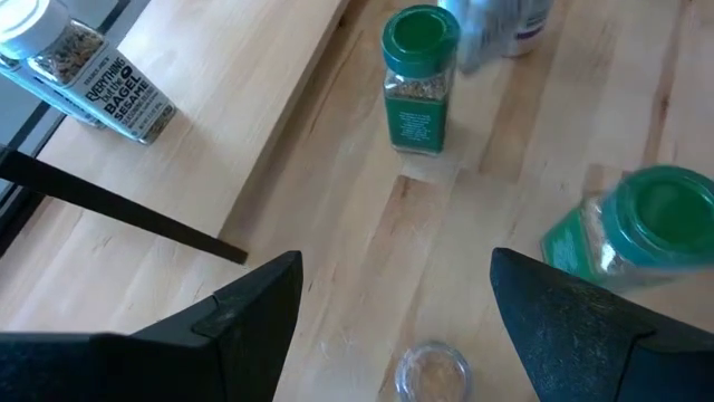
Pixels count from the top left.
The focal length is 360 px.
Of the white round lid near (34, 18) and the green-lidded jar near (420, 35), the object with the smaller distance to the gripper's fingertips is the green-lidded jar.
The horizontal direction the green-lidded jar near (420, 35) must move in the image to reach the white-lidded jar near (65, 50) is left.
